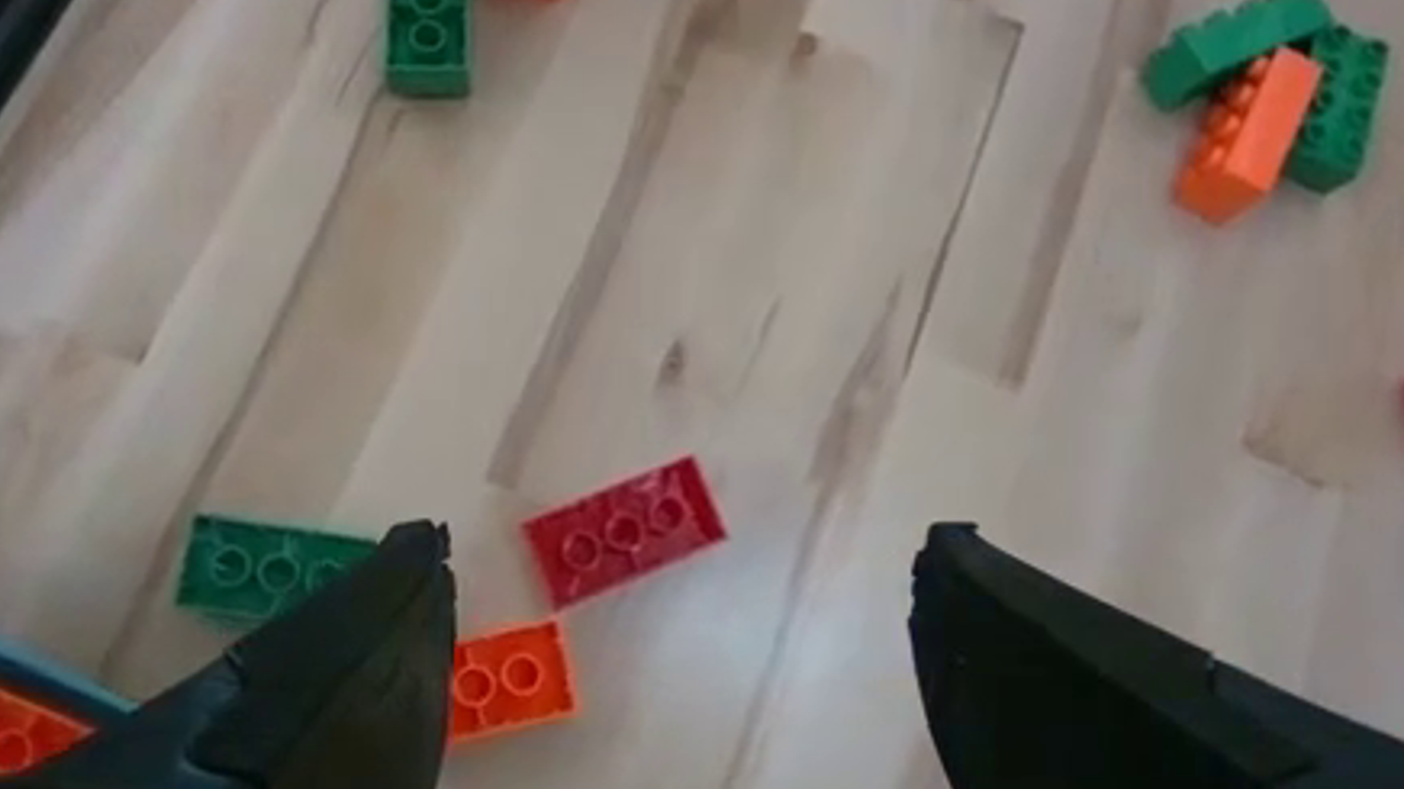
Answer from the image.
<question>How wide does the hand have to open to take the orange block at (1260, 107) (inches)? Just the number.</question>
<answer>1.2</answer>
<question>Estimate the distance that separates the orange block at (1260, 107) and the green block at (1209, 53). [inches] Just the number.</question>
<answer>1.1</answer>
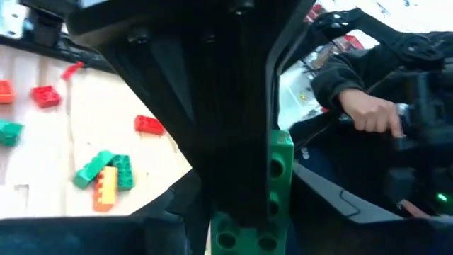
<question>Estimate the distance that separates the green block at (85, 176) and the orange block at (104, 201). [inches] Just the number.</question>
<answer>1.9</answer>
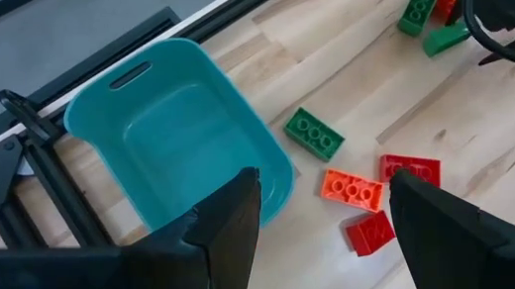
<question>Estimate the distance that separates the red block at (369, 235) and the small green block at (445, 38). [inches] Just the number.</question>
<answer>9.9</answer>
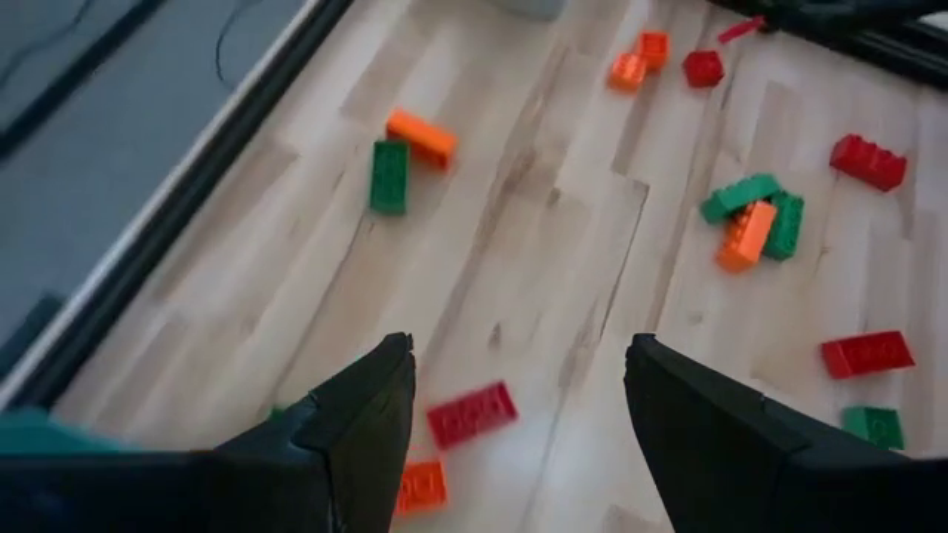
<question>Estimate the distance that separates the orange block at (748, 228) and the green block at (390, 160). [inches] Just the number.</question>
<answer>12.8</answer>
